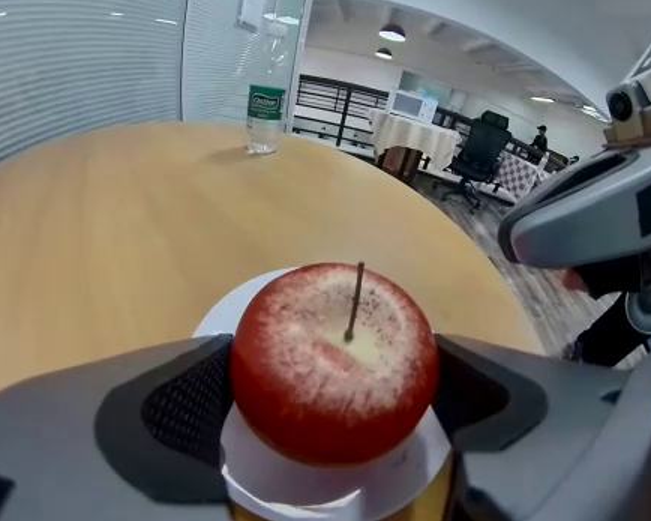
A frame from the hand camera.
As for the apple at (x=333, y=361) and point (x=303, y=204), the farther away is point (x=303, y=204).
Between point (x=444, y=350) and point (x=470, y=74), the one that lies farther from the camera is point (x=470, y=74).
The distance from the camera to point (x=377, y=317) is 3.3 inches.
